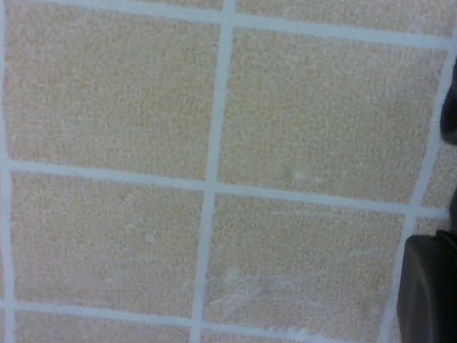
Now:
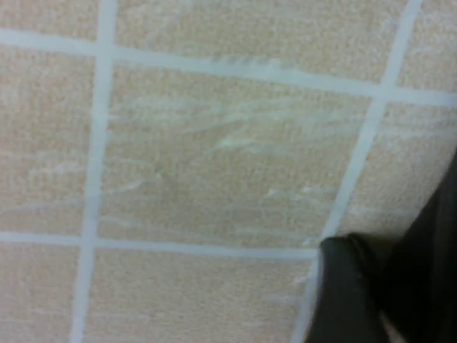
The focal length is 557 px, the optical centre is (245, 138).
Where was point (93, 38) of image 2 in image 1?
[189, 317]
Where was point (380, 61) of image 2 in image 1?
[375, 330]
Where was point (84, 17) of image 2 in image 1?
[184, 306]
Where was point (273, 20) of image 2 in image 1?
[300, 307]
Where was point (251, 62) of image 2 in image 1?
[288, 330]
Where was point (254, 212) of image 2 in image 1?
out of view
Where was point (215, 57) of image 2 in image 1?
[264, 328]
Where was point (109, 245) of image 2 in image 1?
out of view
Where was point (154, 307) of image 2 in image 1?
out of view
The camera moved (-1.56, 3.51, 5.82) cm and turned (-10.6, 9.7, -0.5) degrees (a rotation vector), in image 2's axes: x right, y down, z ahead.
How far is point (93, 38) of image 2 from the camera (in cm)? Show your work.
Match in image 1: (189, 317)
Lens distortion: small
Corrected for the turn = (189, 317) rotated by (10.6, -9.7, 0.5) degrees = (94, 211)
Shift in y = 211 - 38 = 173 px
Pixels from centre = 211 - 138 = 73 px
Depth = (focal length * move down - pixels from centre * move ahead) / shift = (557 * 3.51 - 73 * 5.82) / 173 = (1955.07 - 424.86) / 173 = 1530.21 / 173 = 8.8 cm
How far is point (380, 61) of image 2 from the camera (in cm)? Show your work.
Match in image 1: (375, 330)
Lens distortion: small
Corrected for the turn = (375, 330) rotated by (10.6, -9.7, 0.5) degrees = (274, 218)
Shift in y = 218 - 61 = 157 px
Pixels from centre = 218 - 138 = 80 px
Depth = (focal length * move down - pixels from centre * move ahead) / shift = (557 * 3.51 - 80 * 5.82) / 157 = (1955.07 - 465.6) / 157 = 1489.47 / 157 = 9.5 cm
